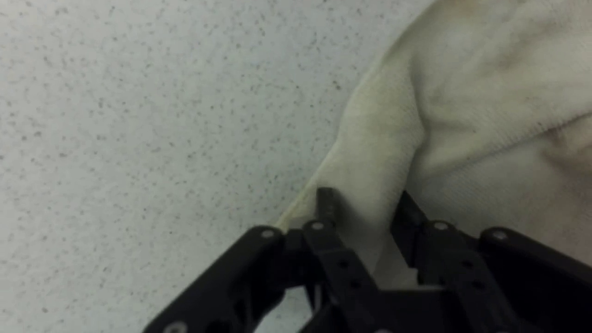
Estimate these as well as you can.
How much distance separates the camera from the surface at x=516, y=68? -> About 15.3 centimetres
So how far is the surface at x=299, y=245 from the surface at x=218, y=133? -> About 6.9 centimetres
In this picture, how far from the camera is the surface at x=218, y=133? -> About 16.1 centimetres
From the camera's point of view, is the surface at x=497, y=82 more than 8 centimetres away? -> Yes
